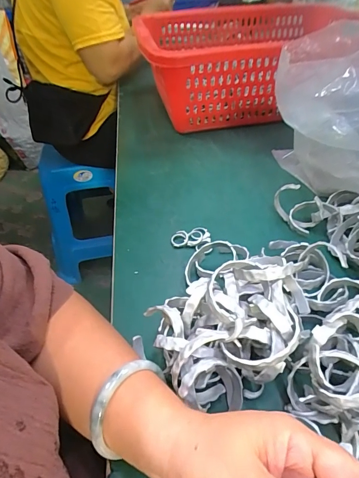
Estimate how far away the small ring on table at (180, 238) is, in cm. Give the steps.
Endpoints: (170, 239), (188, 239)
Real size ≈ 2.2 cm
Apparent size = 188 - 170 = 18 px
Focal length ≈ 330 px
Depth = focal length × real size / apparent size = 330 × 2.2 / 18 = 40.3 cm
